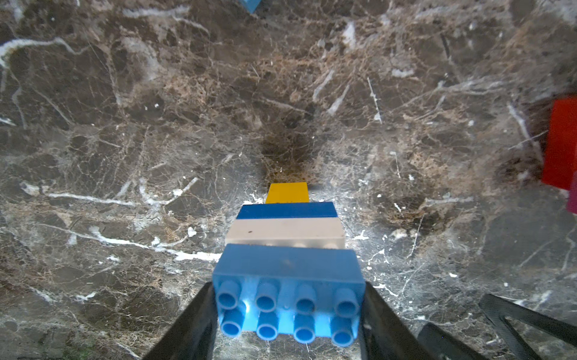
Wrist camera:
physical length of the blue brick at [293, 291]: 2.4 inches
distance camera to the blue brick at [293, 291]: 3.2 inches
